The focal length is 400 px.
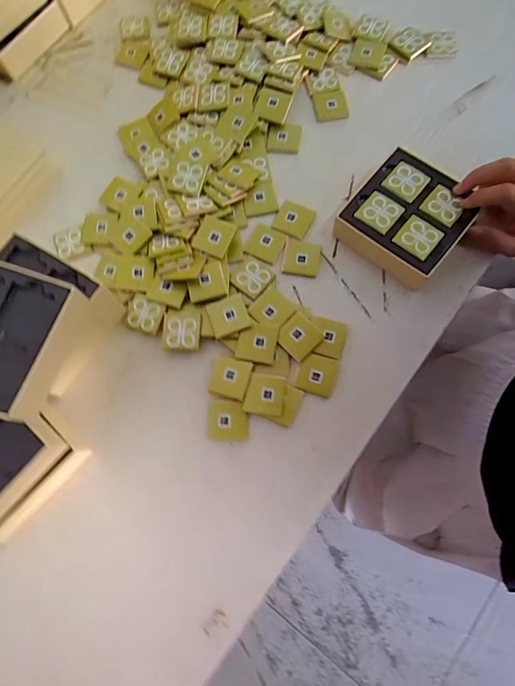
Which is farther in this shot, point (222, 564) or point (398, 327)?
point (398, 327)

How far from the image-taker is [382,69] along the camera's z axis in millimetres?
469

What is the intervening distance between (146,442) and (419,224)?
32.5cm

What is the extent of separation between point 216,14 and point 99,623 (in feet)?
2.158

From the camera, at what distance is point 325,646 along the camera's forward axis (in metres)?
0.923

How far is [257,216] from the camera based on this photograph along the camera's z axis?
1.395 feet

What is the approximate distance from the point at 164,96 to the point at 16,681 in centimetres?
60.0

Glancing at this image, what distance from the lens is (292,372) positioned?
37.5 cm

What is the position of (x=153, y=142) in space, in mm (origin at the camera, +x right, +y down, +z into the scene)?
(-119, -228, 453)

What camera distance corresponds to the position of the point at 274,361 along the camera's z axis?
0.376 meters

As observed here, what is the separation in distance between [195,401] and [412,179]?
30.2 cm

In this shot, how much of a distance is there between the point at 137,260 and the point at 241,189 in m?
0.132

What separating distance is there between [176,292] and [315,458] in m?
0.204

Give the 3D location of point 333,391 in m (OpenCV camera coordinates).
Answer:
(0.070, 0.045, 0.370)

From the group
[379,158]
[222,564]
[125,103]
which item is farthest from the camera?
[125,103]

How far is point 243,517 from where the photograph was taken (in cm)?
34.5

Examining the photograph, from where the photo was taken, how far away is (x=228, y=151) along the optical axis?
17.18 inches

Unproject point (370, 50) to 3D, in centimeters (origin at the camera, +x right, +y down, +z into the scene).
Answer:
(13.3, -34.6, 47.1)

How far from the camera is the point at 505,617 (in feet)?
2.984

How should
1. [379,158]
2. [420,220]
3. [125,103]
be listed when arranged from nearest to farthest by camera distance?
[420,220] → [379,158] → [125,103]

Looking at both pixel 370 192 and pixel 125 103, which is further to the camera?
pixel 125 103

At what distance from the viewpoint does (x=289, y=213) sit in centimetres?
42.2

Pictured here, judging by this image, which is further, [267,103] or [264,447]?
[267,103]
